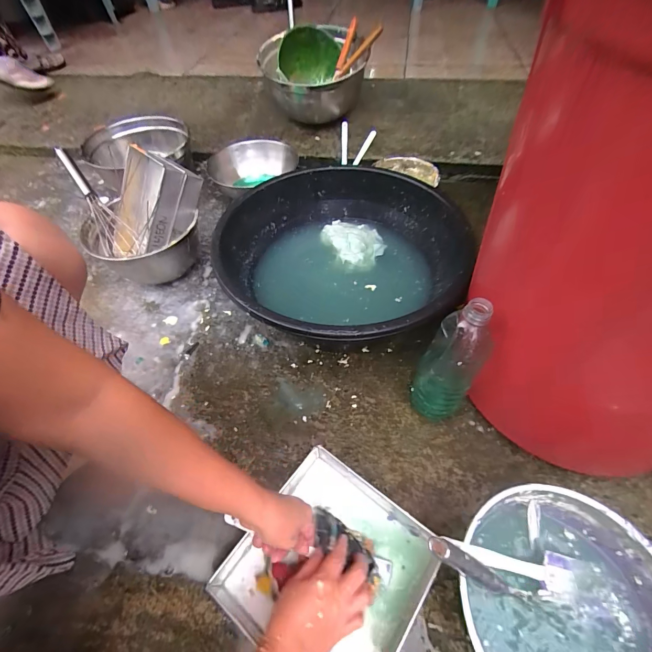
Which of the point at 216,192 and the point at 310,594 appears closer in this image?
the point at 310,594

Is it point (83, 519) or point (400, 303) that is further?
point (400, 303)

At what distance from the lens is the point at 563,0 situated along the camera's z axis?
22.2 cm

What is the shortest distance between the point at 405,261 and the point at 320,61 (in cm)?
65.8

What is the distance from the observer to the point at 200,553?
45.6cm

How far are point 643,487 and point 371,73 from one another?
1.194 metres

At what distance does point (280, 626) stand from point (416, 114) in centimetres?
119.7

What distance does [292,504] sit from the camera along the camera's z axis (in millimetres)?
401

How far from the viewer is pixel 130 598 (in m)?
0.425

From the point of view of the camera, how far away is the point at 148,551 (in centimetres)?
45.6

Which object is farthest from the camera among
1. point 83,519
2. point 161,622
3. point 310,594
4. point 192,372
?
point 192,372

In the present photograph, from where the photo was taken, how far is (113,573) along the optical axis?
44.2 centimetres

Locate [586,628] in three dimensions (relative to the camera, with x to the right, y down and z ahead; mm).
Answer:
(271, 314, 351)

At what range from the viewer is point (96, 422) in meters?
0.273

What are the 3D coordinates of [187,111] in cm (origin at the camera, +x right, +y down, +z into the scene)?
(-42.1, -65.5, 102.8)

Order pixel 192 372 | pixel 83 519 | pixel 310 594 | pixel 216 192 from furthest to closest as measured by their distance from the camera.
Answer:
pixel 216 192 → pixel 192 372 → pixel 83 519 → pixel 310 594

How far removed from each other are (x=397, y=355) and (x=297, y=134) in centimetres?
75.1

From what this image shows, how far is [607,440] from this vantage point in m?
0.416

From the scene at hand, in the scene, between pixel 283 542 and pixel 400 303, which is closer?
pixel 283 542

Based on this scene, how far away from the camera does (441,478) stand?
1.643ft

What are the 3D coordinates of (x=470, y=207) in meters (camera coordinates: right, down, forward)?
(0.376, -0.309, 0.877)

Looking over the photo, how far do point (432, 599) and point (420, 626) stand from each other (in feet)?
0.101

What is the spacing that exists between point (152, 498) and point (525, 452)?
56.8cm
